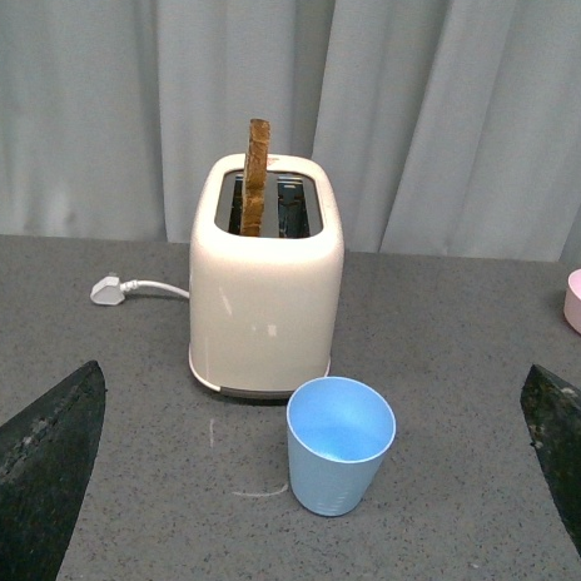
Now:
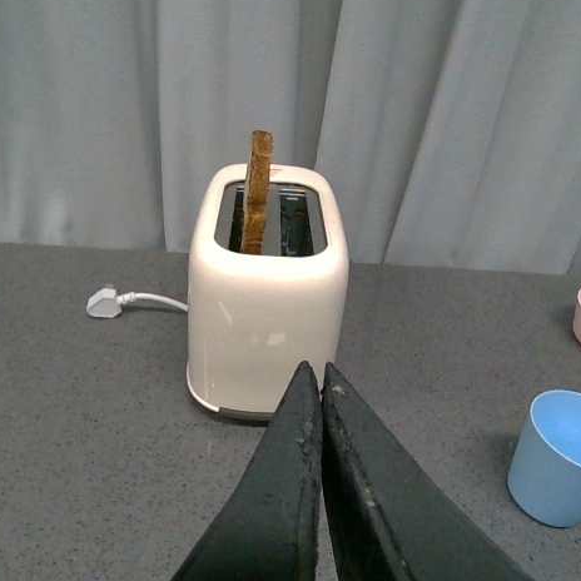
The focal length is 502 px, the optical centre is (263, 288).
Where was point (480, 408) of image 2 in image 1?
[473, 388]
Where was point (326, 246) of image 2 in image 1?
[322, 228]
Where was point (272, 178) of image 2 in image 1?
[270, 166]
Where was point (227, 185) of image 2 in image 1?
[226, 174]
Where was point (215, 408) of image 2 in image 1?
[217, 388]
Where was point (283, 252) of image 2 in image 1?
[281, 237]
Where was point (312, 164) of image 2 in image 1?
[308, 154]
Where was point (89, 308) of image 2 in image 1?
[93, 296]
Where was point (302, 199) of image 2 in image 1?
[299, 187]
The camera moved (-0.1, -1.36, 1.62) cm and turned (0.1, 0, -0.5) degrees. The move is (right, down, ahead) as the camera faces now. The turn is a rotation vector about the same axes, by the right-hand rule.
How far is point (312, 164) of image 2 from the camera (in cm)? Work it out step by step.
In image 1: (308, 154)
Lens distortion: small
With the camera's turn undone = (308, 154) rotated by (-0.1, 0, 0.5) degrees = (309, 155)
Parallax in y = 155 − 164 = -9 px, too small to triangulate
Depth ≈ 62.9 cm
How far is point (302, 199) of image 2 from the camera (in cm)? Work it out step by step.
In image 1: (299, 187)
Lens distortion: small
With the camera's turn undone = (299, 187) rotated by (-0.1, 0, 0.5) degrees = (300, 188)
Parallax in y = 188 − 199 = -11 px
Pixels from centre = 188 − 288 = -100 px
Depth = (focal length × move down − pixels from centre × move ahead) / parallax = (502 × (-1.36) − (-100) × 1.62) / (-11) = (-682.72 − (-162)) / (-11) = -520.72 / (-11) = 47.3 cm
